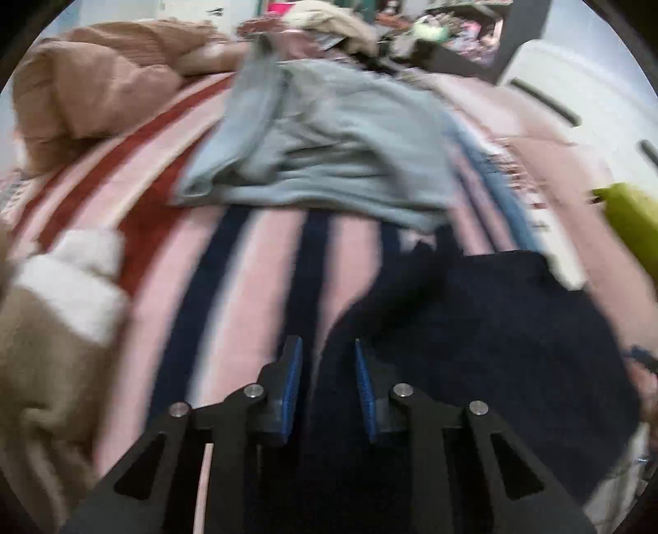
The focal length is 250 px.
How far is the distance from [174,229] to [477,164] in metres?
0.509

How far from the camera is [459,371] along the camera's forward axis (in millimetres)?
142

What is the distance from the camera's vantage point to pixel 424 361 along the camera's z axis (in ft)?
0.475

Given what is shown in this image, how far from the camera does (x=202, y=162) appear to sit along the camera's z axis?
7.20 inches

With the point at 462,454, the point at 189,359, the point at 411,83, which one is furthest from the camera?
the point at 411,83

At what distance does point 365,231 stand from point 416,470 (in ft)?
0.636

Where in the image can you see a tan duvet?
(95,81)

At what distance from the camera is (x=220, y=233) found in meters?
0.188

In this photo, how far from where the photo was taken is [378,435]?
0.064 meters

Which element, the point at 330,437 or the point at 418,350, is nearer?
the point at 330,437

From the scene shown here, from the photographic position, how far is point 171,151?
0.248m

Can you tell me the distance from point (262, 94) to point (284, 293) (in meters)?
0.191

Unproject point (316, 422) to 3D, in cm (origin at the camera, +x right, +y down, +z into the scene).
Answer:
(-0.6, 7.1, 10.8)

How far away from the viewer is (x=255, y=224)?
200mm

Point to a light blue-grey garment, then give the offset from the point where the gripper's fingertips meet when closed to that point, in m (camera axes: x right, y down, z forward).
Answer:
(329, 136), offset (0.002, -0.166, 0.077)

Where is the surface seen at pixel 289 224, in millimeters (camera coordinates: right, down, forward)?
(-32, -44, 206)

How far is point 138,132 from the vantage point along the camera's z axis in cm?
27.3

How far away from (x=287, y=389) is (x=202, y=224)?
164 mm

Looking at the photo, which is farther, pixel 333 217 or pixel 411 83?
pixel 411 83
